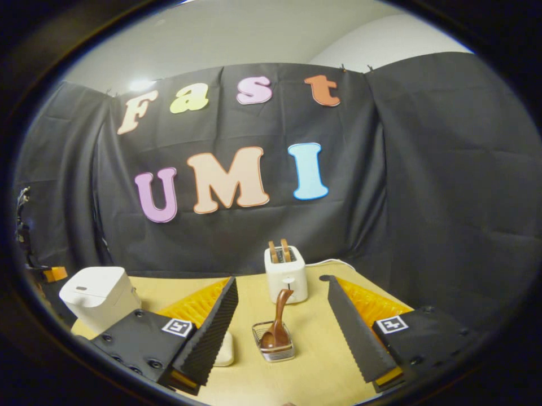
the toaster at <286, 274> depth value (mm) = 500
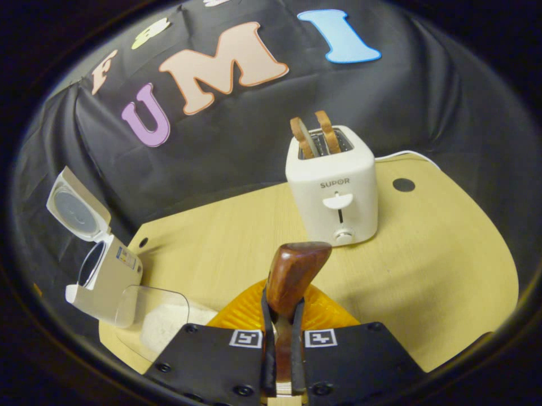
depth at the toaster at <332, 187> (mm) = 210
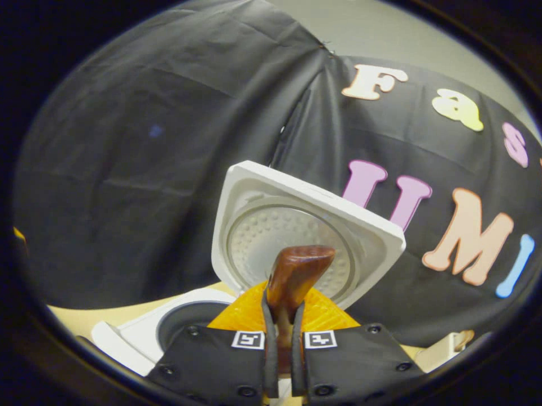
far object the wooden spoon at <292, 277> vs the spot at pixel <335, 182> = spot at pixel <335, 182>
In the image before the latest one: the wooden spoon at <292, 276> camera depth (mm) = 82
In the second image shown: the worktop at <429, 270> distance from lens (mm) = 176
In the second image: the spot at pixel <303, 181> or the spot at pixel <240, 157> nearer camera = spot at pixel <303, 181>
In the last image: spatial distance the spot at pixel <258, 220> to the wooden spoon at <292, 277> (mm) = 145
